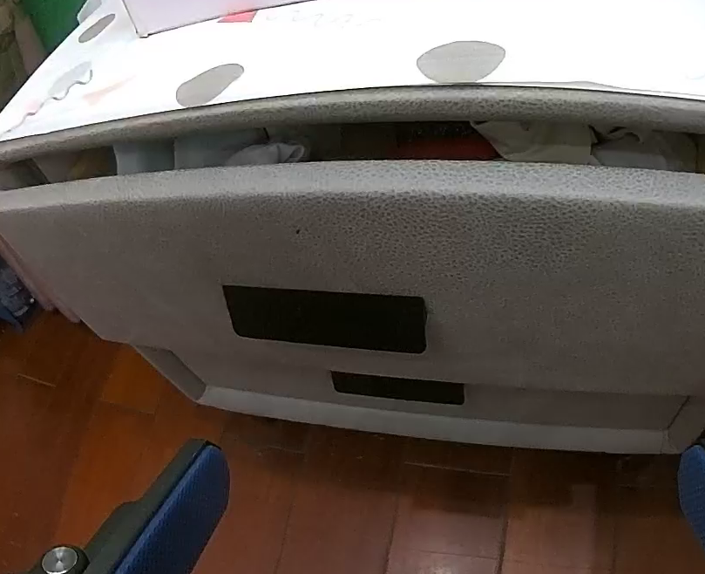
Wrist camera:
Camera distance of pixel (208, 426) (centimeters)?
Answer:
66.3 cm
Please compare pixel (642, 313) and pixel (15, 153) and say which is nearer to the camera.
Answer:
Pixel (642, 313)
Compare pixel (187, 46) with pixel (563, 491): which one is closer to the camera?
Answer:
Pixel (187, 46)
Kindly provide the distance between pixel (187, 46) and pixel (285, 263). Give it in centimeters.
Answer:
12.8 cm
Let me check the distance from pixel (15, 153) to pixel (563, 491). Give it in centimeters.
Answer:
56.3 cm
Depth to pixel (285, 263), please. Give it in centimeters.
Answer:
24.2 cm
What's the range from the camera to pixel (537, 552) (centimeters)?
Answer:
47.7 cm
